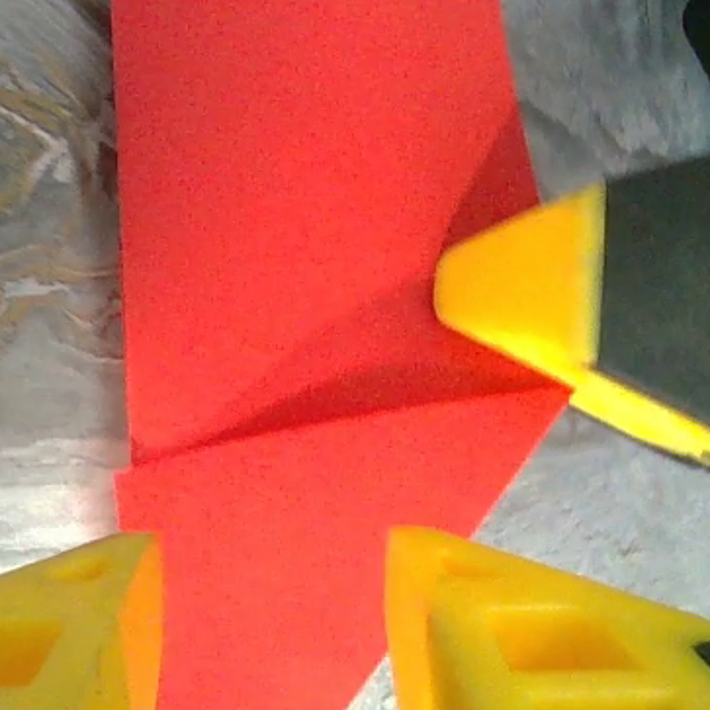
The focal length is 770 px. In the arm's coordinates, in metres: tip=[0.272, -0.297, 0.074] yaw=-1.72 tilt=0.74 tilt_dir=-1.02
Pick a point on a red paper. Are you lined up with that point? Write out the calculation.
Red paper: pixel (272, 525)
Where the gripper would land if it went straight down: (86, 474)
Error right in the image: about 0.034 m
Error up in the image: about -0.013 m
Image right, in the arm's axes = (cos(yaw), sin(yaw)) = (cos(-1.72), sin(-1.72)) = (-0.149, -0.989)
Image up, in the arm's axes = (-sin(yaw), cos(yaw)) = (0.989, -0.149)
Move = error right * image right + error up * image up = 0.034 * (-0.149, -0.989) + (-0.013) * (0.989, -0.149) = (-0.018, -0.032) m
Target = tip + move = (0.272, -0.297) + (-0.018, -0.032) = (0.254, -0.329) m
Length of the move = sqrt((-0.018)^2 + (-0.032)^2) = 0.037 m
Lined up (within 0.02 m)? 0.037 >= 0.02, so no
